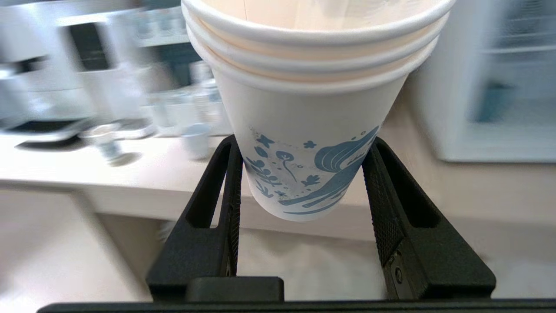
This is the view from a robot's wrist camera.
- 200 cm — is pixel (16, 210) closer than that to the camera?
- yes
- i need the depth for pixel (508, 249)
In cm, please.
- 49.9 cm
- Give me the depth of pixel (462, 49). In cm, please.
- 48.5 cm
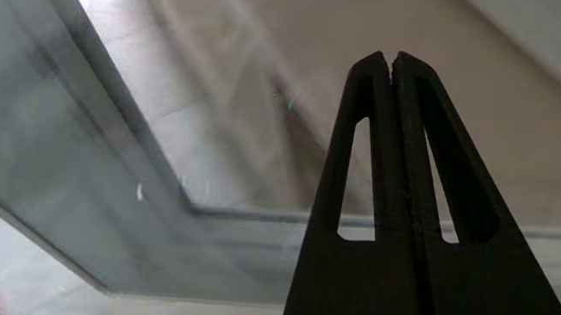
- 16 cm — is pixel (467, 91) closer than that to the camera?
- no
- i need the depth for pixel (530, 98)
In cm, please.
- 38.8 cm
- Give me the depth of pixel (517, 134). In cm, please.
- 37.8 cm
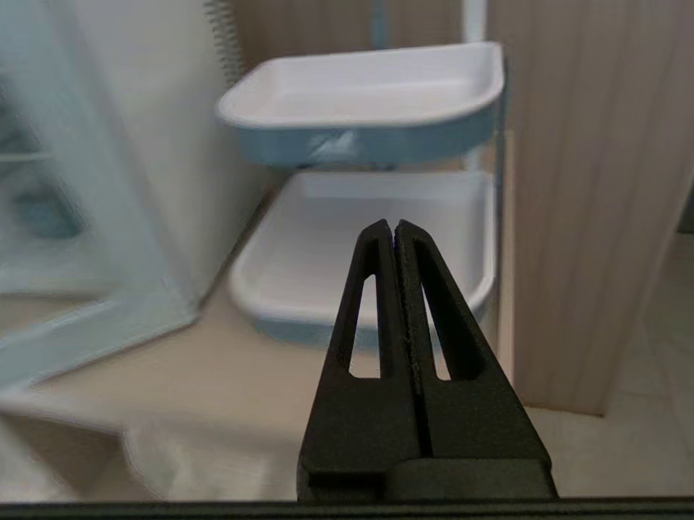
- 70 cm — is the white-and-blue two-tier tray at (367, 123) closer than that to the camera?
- yes
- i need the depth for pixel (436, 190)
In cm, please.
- 79.6 cm
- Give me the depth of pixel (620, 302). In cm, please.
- 112.4 cm
